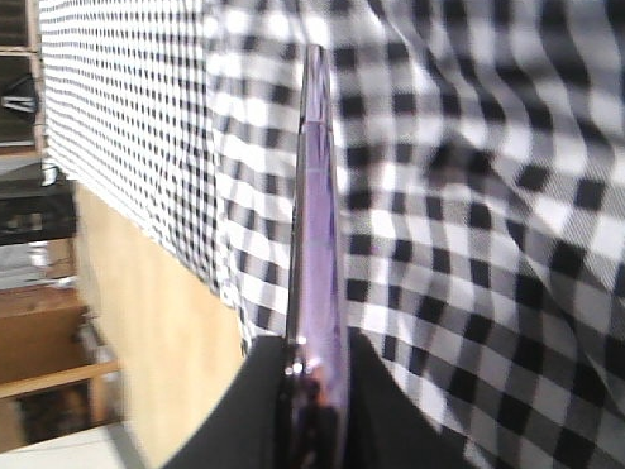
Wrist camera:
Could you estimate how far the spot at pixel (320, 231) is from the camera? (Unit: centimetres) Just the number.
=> 12
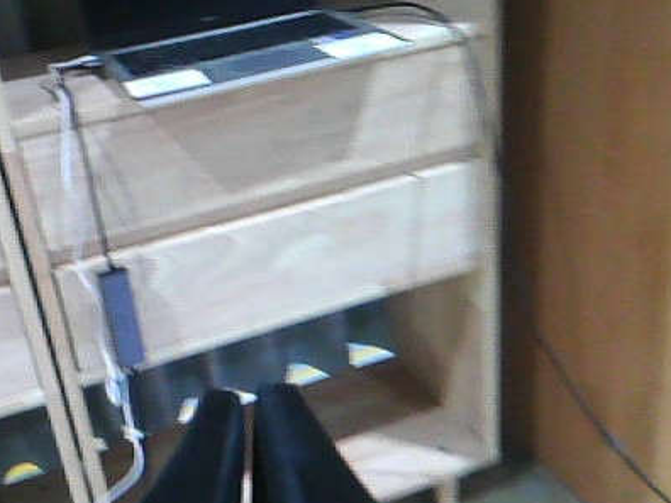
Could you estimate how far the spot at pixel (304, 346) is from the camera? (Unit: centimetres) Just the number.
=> 157
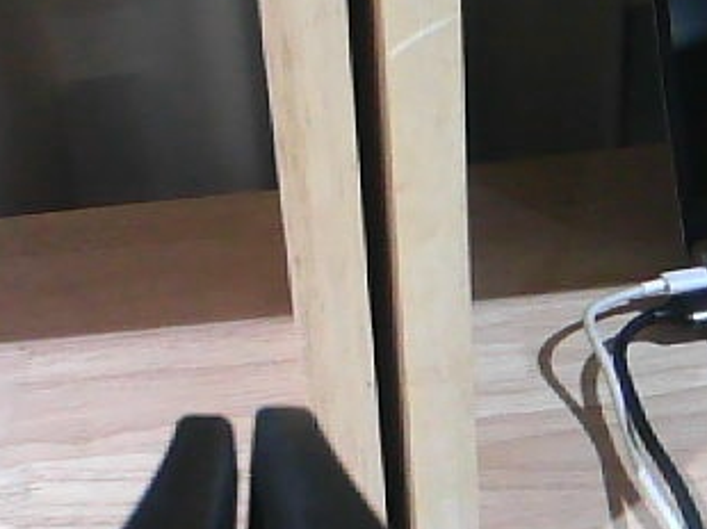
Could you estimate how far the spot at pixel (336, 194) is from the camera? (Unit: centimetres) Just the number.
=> 25
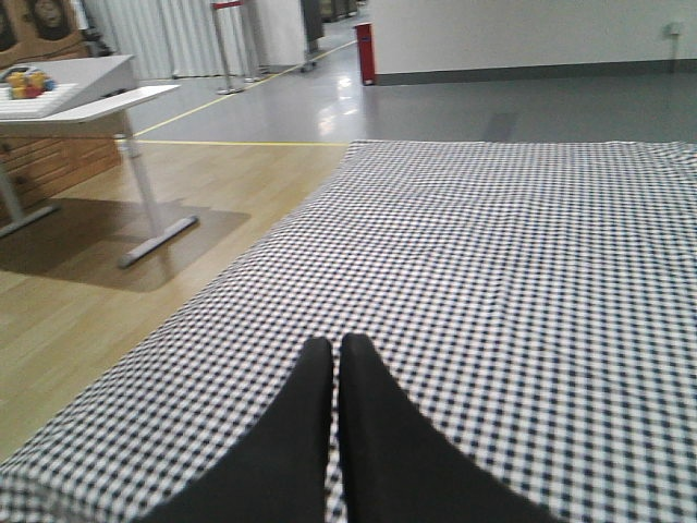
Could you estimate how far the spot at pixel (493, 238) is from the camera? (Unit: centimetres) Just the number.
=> 112
